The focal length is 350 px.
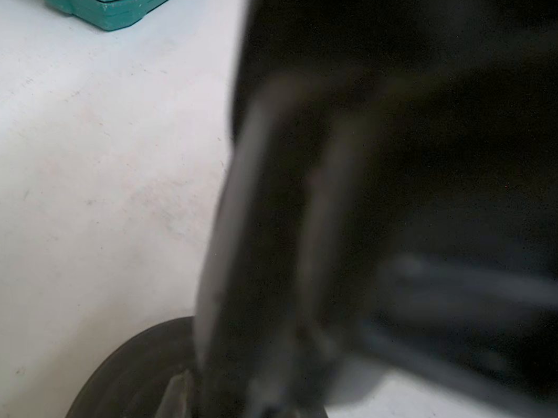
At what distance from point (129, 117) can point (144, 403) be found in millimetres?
179

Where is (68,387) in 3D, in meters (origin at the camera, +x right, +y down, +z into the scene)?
(-0.090, 0.071, 0.140)

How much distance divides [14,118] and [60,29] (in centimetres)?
11.3

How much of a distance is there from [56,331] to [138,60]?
0.713ft

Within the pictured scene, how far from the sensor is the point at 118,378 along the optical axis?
137 millimetres

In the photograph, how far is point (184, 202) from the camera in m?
0.211

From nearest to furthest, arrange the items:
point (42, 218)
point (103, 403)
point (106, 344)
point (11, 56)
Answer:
point (103, 403) < point (106, 344) < point (42, 218) < point (11, 56)

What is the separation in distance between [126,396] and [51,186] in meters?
0.123

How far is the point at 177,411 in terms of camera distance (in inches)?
3.04

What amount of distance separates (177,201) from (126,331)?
0.078 meters

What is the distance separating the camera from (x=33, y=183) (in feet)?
0.614

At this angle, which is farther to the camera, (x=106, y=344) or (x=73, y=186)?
(x=73, y=186)

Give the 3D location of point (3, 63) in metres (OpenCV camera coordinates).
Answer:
(-0.210, -0.104, 0.235)

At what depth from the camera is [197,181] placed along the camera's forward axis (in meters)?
0.224

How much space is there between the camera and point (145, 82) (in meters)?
0.266

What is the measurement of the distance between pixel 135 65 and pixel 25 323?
0.206 meters

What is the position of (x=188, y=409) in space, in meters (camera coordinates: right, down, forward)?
(-0.022, 0.045, 0.082)

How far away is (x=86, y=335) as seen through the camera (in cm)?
15.3

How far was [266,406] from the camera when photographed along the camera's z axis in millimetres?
75

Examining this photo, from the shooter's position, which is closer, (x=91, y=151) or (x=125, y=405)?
(x=125, y=405)

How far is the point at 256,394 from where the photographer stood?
0.240ft

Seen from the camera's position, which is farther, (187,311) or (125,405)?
(187,311)

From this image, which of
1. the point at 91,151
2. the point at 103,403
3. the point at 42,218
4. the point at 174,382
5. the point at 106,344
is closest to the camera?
the point at 174,382
